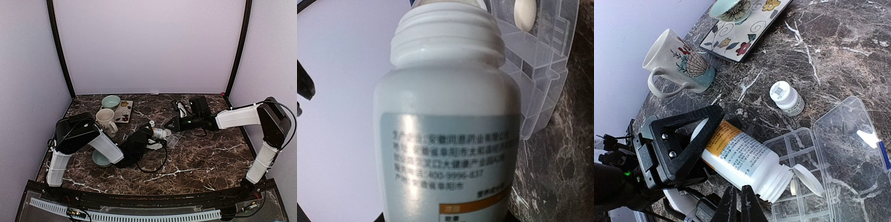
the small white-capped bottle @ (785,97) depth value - 16 cm
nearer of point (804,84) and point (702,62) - point (804,84)
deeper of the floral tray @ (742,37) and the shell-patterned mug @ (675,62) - the floral tray
